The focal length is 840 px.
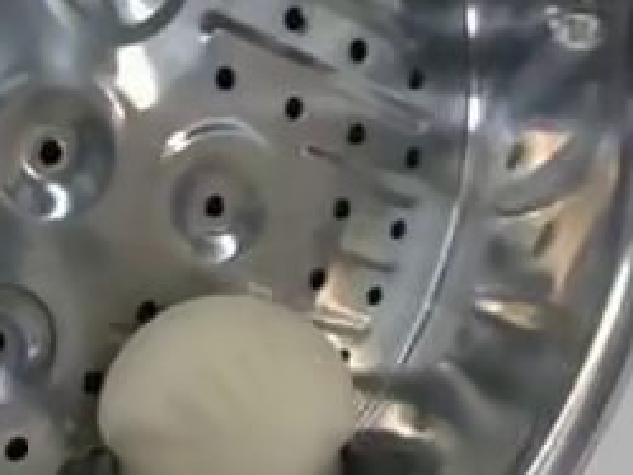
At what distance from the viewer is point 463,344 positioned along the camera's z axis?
273 mm

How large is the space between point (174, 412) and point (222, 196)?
0.205ft

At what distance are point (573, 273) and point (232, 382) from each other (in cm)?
10.3

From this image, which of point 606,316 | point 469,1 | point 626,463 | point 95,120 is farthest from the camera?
point 626,463

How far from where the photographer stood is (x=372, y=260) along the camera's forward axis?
275 mm

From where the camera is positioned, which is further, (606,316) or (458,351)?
(458,351)

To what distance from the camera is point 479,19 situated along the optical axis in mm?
271

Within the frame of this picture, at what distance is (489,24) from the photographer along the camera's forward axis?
26.8cm

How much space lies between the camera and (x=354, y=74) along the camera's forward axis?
0.855 ft

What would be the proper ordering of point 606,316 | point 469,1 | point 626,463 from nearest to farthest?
point 606,316
point 469,1
point 626,463

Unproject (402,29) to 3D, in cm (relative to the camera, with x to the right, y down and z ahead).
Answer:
(2.5, -6.4, 26.6)

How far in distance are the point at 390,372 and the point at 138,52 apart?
134 millimetres

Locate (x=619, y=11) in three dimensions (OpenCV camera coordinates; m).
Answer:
(0.078, -0.059, 0.235)

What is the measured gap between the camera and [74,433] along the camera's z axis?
0.232 metres

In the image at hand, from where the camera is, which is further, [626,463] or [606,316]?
[626,463]

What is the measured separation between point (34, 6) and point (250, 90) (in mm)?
66

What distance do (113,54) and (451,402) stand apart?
14.8cm

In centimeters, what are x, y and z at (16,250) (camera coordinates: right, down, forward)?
(-7.8, 0.3, 20.8)

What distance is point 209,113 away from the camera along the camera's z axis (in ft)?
0.762

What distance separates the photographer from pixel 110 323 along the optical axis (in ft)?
0.743

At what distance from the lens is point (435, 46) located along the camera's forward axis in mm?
273

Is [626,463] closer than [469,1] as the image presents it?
No

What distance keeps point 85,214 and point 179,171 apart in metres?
0.029
